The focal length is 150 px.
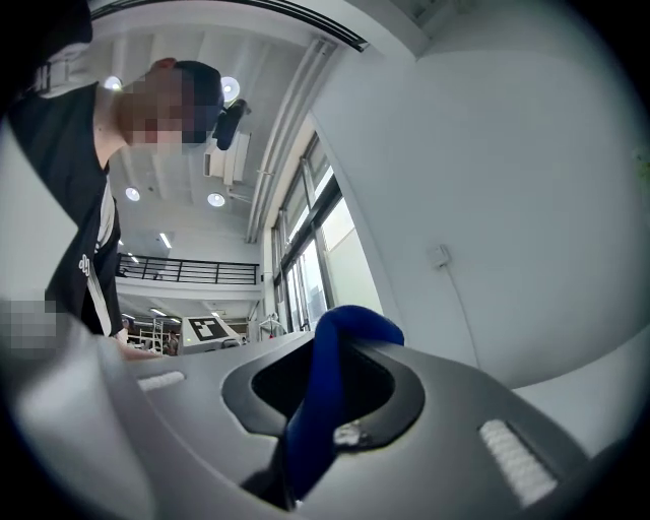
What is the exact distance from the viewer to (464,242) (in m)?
0.466

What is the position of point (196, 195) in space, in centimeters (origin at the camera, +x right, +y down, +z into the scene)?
(-385.7, -183.6, 354.2)

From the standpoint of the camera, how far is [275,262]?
4.162 metres

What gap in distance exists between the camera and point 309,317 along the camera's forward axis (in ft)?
6.975

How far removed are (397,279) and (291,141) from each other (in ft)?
10.695

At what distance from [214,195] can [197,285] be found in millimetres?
2604

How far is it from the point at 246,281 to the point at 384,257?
4.801 m

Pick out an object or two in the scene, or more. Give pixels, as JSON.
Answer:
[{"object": "cloth", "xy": [335, 377]}]

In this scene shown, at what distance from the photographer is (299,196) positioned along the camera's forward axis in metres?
3.154

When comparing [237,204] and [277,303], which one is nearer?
[277,303]

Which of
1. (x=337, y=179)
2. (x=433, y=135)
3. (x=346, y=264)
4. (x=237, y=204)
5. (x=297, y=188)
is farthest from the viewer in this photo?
(x=237, y=204)

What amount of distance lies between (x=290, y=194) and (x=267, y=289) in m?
2.523

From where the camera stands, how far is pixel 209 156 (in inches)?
101.85

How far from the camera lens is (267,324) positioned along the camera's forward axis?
105.39 inches

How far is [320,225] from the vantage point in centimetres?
207.7

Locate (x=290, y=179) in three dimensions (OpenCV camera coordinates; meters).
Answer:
(-0.863, -1.848, 3.340)

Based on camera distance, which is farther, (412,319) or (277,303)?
(277,303)

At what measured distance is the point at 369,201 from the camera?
35.63 inches
